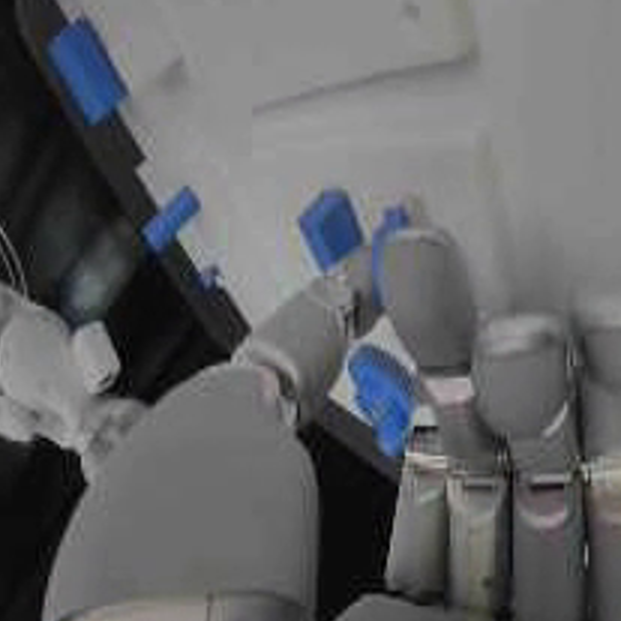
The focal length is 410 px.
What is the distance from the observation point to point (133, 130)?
32.8cm

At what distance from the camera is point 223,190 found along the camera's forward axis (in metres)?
0.243

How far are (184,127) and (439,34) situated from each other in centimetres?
19.6

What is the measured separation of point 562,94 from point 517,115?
0.013m

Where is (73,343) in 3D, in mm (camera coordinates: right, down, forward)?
(-234, 21, 369)

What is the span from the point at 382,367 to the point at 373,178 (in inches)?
4.06

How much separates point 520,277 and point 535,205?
2.4 cm

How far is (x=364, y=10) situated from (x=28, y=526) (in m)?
1.653

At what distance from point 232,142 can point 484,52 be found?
0.149 meters

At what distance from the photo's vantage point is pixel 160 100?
0.809 feet

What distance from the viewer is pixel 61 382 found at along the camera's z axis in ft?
1.174

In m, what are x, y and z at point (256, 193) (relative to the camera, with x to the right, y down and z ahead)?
(-0.030, -0.051, 0.221)

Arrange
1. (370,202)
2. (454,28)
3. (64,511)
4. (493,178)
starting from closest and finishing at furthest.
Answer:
(454,28), (493,178), (370,202), (64,511)

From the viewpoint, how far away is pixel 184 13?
16.2 centimetres

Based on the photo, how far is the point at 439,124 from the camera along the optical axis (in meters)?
0.110

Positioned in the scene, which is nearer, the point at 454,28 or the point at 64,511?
the point at 454,28

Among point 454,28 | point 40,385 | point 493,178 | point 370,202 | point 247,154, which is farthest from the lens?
point 40,385

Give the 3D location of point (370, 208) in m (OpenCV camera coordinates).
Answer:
(0.021, -0.029, 0.143)

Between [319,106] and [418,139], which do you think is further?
[319,106]

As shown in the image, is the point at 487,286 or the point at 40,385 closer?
the point at 487,286

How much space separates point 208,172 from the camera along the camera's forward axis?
0.774 ft

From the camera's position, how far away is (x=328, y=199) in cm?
14.6

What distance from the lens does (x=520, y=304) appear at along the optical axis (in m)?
0.125
